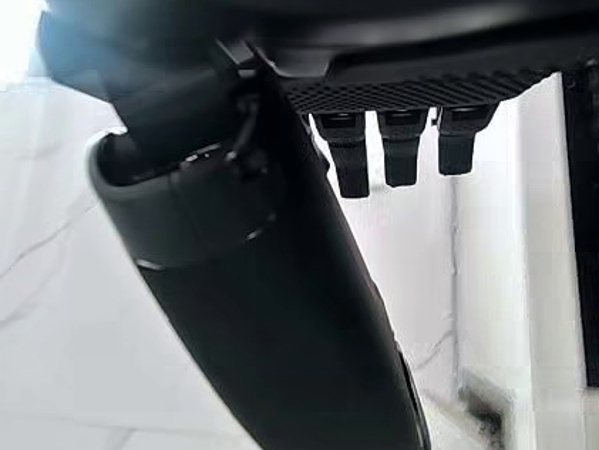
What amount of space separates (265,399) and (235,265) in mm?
27

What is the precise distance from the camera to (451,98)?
3.20 inches

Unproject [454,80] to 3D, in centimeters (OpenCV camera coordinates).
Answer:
(2.6, -2.4, 7.0)

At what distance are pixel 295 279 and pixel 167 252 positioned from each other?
0.018 metres

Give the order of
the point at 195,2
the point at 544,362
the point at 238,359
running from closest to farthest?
the point at 195,2
the point at 238,359
the point at 544,362

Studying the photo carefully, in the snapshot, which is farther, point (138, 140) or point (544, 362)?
point (544, 362)

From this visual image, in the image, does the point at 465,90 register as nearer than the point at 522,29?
No

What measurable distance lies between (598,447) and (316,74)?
1.332ft

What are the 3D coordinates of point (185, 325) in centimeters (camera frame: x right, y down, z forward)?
(-1.7, 1.6, 6.9)

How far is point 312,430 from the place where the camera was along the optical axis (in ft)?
0.257

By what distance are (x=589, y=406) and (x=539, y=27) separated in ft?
1.269

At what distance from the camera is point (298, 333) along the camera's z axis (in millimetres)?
69

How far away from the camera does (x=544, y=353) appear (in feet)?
1.087

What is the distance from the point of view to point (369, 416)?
0.078 m

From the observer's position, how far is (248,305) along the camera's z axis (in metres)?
0.066

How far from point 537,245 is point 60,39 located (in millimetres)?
381

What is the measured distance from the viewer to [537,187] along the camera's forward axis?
36.4 cm

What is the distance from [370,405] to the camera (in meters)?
0.077

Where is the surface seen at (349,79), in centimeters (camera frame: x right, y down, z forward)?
(0.7, -2.2, 6.3)

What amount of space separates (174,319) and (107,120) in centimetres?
111.7

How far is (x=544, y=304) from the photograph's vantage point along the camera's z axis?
34.0 centimetres

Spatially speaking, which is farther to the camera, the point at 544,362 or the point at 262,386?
the point at 544,362

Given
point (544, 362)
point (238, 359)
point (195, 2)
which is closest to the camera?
point (195, 2)
